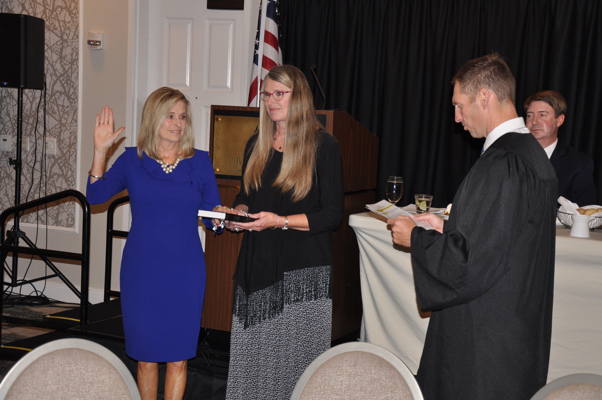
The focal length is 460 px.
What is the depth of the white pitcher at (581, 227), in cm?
230.9
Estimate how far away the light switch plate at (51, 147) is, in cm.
466.0
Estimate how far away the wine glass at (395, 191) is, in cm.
264.3
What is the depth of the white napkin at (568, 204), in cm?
253.1
